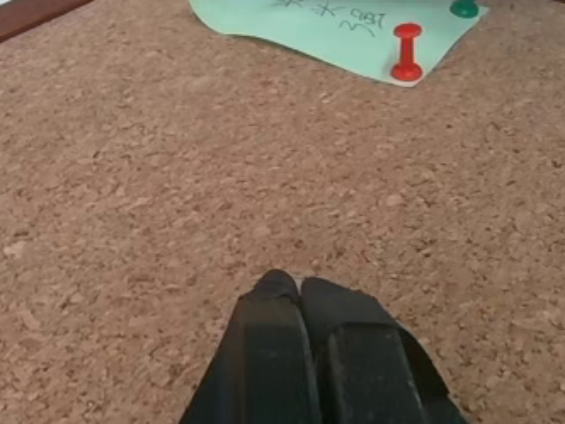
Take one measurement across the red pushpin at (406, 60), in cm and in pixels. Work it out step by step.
True size ≈ 1.4 cm
Opposite edges: (406, 22), (406, 82)
Size in the image = 82 - 22 = 60 px
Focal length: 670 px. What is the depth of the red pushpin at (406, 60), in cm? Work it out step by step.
Depth = focal length * true size / size in the image = 670 * 1.4 / 60 = 15.6 cm
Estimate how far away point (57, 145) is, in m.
0.15
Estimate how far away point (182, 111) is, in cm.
16.1
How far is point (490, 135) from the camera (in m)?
0.15
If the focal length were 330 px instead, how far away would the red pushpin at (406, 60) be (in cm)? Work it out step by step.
Depth = focal length * true size / size in the image = 330 * 1.4 / 60 = 7.7 cm
